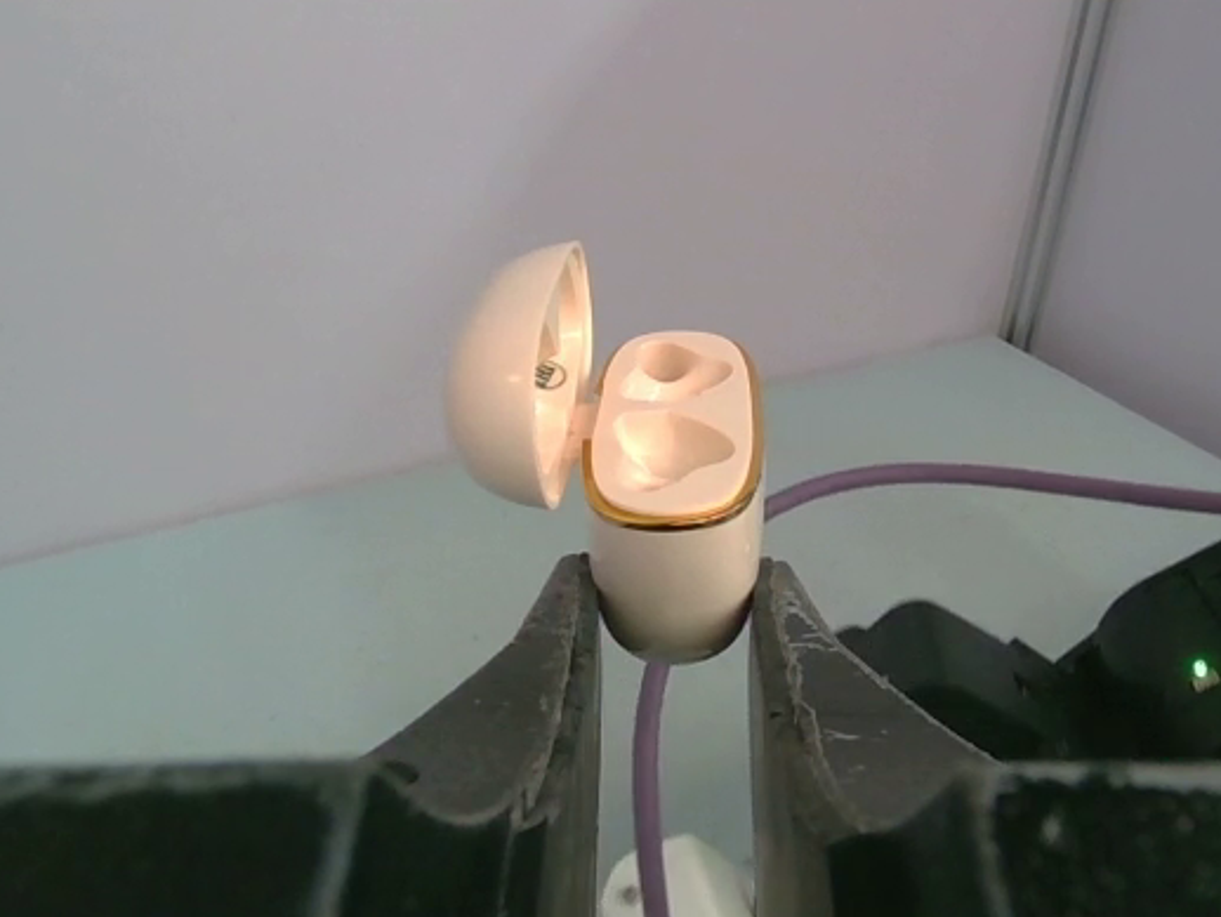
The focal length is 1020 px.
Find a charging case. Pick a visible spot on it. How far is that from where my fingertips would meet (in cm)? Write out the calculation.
Where the fingertips would meet: pixel (688, 578), depth ~ 14.9 cm
Charging case: pixel (658, 437), depth ~ 13.0 cm
Forward = object depth - fingertip depth = 13.0 - 14.9 = -1.9 cm
Right of the fingertips ~ -0.3 cm
Down from the fingertips ~ -2.0 cm
Total distance = sqrt(forward**2 + right**2 + down**2) = sqrt((-1.9)**2 + (-0.3)**2 + (-2.0)**2) = 2.8 cm
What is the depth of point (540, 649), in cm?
10.6
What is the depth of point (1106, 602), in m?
0.721
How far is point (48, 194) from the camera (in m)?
0.594
